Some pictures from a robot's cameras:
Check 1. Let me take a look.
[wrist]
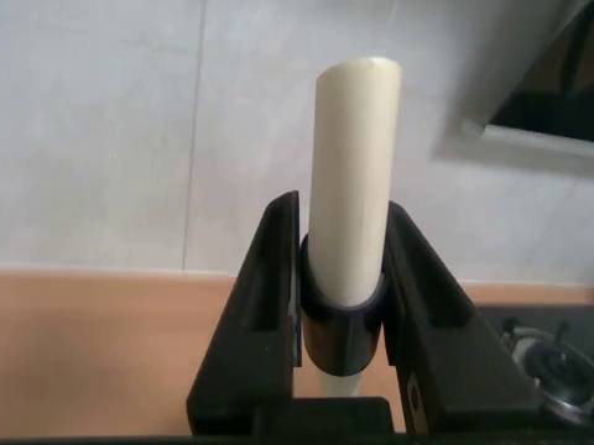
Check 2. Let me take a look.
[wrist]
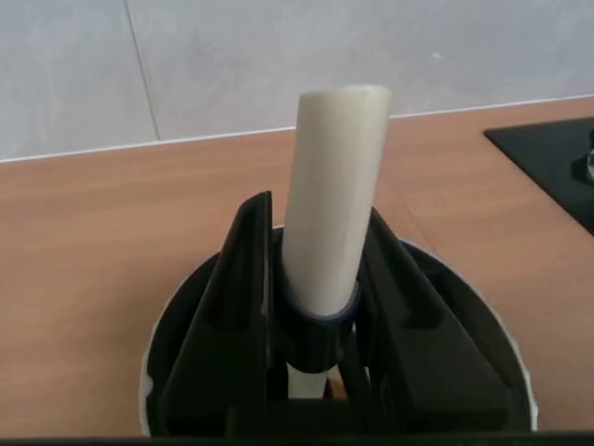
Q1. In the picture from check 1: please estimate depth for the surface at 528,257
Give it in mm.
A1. 991

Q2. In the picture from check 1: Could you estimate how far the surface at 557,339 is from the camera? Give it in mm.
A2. 835

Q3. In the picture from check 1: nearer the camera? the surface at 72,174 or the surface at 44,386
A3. surface at 44,386

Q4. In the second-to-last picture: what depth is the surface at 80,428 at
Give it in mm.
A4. 473

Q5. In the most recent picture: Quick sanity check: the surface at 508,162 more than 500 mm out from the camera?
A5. yes

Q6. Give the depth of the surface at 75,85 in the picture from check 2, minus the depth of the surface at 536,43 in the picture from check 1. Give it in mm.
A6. -108

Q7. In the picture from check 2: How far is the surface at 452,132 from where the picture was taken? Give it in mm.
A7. 697

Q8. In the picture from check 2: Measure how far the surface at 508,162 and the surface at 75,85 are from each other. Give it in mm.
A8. 663

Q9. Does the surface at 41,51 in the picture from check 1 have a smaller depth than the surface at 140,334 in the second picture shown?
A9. no

